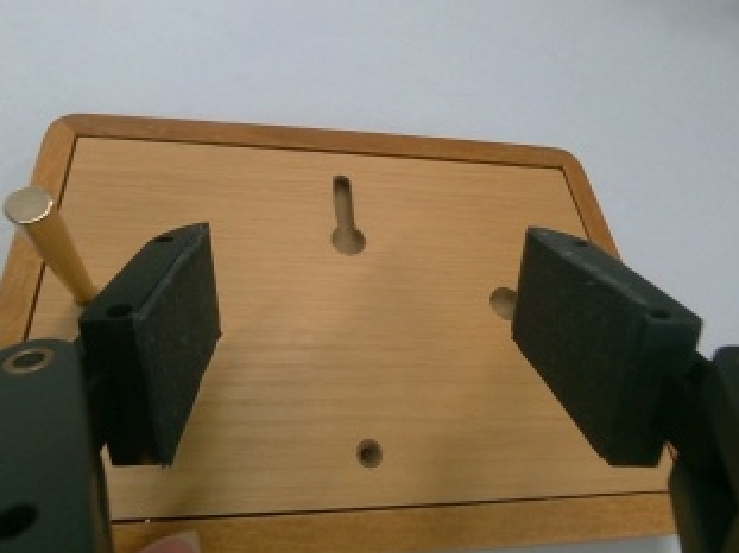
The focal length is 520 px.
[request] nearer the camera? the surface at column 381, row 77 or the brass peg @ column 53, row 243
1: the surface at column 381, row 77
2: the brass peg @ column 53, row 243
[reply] 2
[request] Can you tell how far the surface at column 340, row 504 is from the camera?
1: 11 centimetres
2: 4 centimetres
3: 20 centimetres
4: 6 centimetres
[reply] 1
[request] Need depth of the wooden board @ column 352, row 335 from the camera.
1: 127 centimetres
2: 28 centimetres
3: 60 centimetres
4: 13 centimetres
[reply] 4
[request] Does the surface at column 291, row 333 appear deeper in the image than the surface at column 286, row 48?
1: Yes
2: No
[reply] 2
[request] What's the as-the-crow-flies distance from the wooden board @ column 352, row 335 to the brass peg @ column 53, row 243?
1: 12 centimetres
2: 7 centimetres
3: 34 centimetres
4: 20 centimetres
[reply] 2
